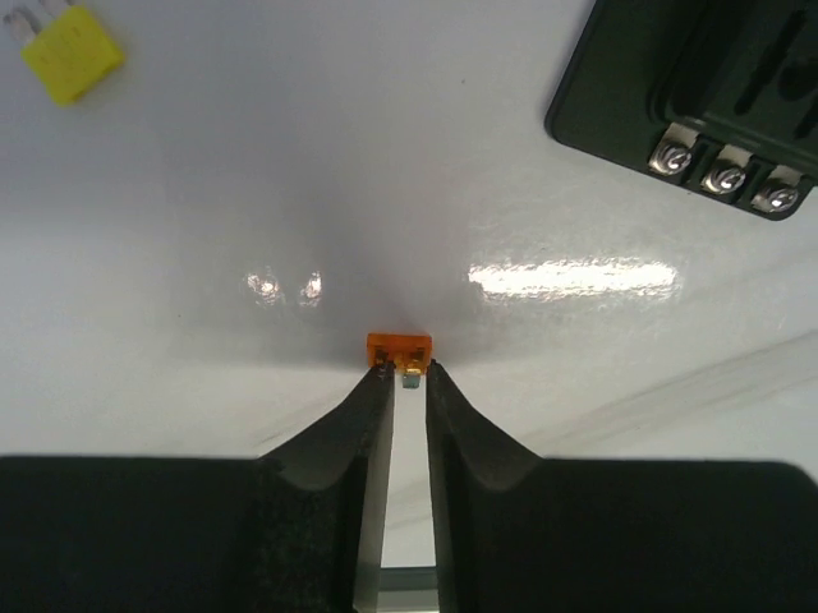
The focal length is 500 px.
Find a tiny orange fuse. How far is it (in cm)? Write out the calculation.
Location: (407, 351)
Edge pixels: (369, 359), (430, 361)
Span in pixels = sqrt((430 - 369)^2 + (361 - 359)^2) = 61 px
Actual span ≈ 1.8 cm
Depth = focal length * actual span / span in pixels = 500 * 1.8 / 61 = 14.8 cm
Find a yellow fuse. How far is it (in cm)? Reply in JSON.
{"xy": [72, 54], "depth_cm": 10.7}
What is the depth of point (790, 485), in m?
0.03
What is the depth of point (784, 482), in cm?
3.3
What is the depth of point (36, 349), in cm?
14.8
